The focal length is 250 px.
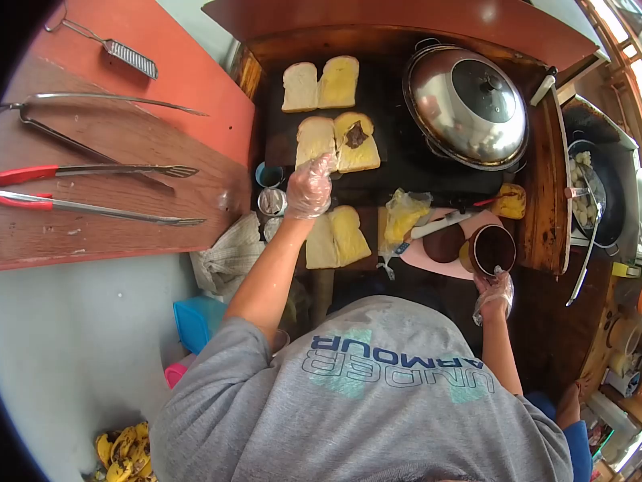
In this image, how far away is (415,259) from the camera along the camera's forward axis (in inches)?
25.70

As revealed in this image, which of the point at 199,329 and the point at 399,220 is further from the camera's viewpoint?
the point at 399,220

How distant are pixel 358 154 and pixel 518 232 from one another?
1.713ft

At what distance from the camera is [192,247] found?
1.451ft

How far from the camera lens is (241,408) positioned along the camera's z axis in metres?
0.18

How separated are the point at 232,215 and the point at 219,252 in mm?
118

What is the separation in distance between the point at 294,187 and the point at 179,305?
405 mm

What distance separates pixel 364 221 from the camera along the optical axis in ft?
2.18

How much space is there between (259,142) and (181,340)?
1.855 ft

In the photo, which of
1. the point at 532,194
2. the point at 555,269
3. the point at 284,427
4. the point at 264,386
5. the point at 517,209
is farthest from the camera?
the point at 517,209

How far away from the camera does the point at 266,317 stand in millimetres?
399

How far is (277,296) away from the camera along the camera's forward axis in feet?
1.38

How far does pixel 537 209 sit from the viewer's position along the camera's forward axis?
0.46 metres

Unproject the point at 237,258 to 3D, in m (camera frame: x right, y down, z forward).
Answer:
(-0.193, 0.038, 0.544)

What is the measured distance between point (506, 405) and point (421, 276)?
41.18 inches

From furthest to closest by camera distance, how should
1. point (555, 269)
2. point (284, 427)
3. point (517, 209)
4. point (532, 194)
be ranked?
point (517, 209), point (532, 194), point (555, 269), point (284, 427)

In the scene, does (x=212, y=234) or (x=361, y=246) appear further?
(x=361, y=246)

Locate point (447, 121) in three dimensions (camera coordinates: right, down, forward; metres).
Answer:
(0.257, -0.256, 0.427)

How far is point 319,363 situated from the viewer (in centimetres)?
24.7

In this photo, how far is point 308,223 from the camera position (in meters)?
0.46

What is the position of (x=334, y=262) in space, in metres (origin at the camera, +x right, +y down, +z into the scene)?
(0.037, 0.058, 0.677)

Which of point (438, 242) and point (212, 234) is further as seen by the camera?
point (438, 242)

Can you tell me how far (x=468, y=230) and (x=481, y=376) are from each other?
19.40 inches
